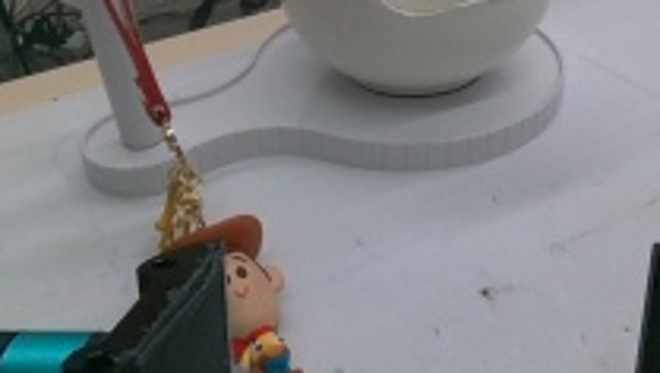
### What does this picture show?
A cowboy toy figure on a red strap with a gold clasp hangs by a dark gripper jaw, with a rounded white object on a curved white base behind it.

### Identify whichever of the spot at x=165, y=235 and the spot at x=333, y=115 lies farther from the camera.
the spot at x=333, y=115

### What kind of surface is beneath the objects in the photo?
A white tabletop with small dark marks

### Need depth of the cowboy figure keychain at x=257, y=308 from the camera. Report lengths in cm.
about 23.4 cm

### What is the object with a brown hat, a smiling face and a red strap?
A cowboy figure keychain

